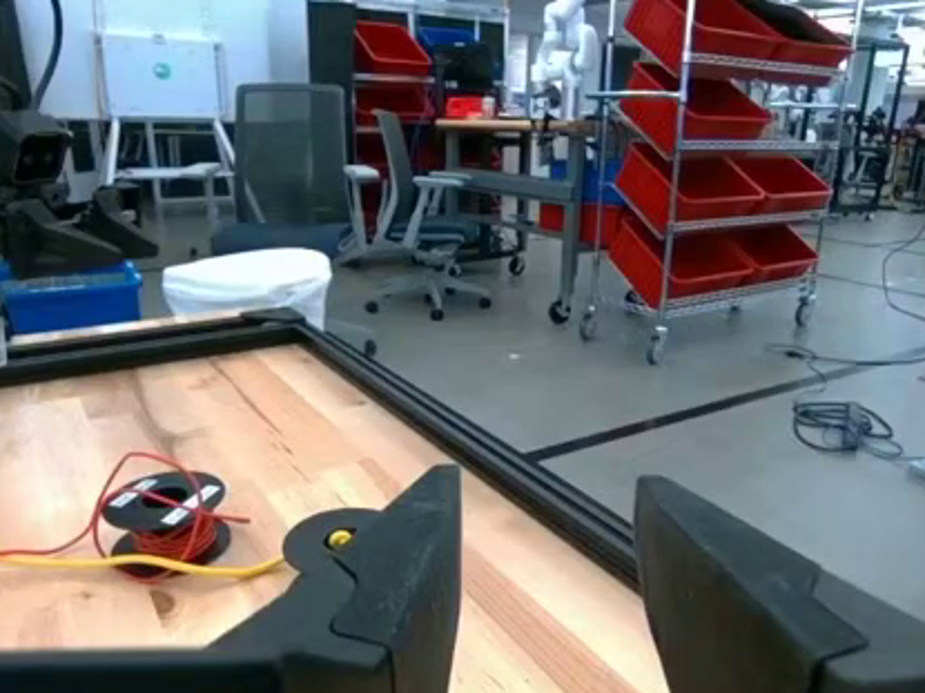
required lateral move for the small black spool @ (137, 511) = left
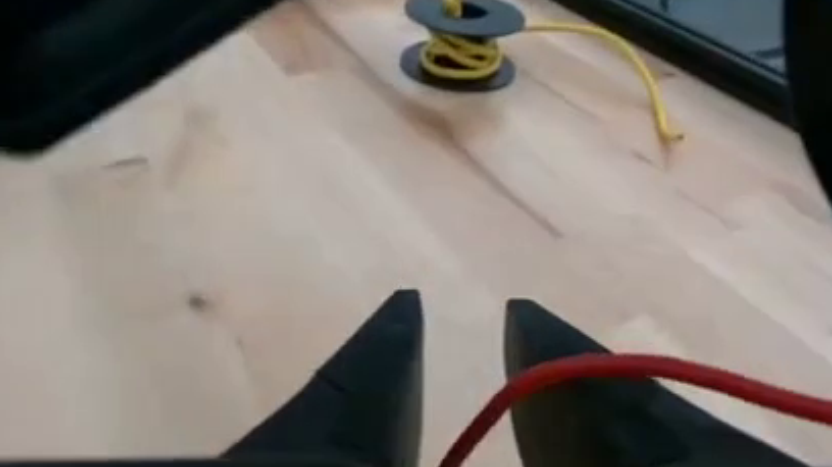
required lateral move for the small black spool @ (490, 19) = right
